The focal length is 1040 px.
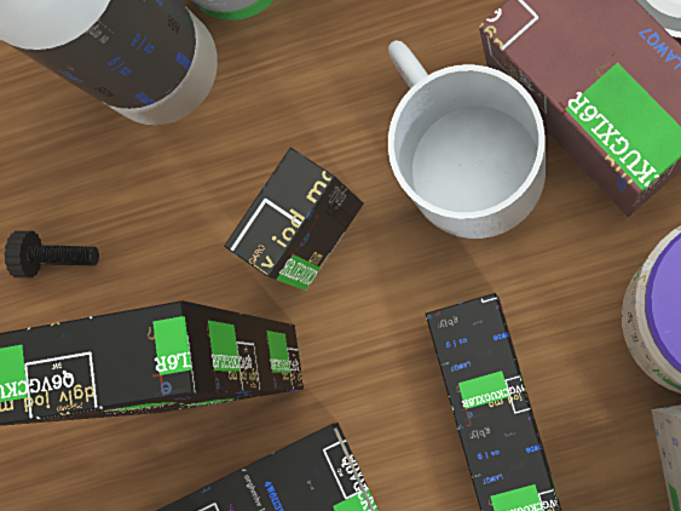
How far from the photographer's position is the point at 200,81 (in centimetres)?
62.8

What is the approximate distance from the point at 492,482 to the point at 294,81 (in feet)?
0.87

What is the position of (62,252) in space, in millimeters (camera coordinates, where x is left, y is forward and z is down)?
(166, 632, -2)

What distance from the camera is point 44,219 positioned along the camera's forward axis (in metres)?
0.66

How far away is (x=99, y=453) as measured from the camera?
0.63 m

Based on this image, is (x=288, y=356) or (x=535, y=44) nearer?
(x=535, y=44)

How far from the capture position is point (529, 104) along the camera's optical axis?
1.731 ft

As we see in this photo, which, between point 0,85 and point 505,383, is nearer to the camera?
point 505,383

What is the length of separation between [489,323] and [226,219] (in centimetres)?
17.9

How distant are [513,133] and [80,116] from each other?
271 mm

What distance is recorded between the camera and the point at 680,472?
1.569ft

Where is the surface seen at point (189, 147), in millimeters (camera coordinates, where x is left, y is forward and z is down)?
(93, 644, -66)

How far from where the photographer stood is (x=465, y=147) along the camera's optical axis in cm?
60.6

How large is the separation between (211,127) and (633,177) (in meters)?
0.26

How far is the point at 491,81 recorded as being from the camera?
1.796 feet

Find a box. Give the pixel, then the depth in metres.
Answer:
[138,363], 0.432 metres

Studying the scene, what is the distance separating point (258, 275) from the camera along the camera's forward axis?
0.63m
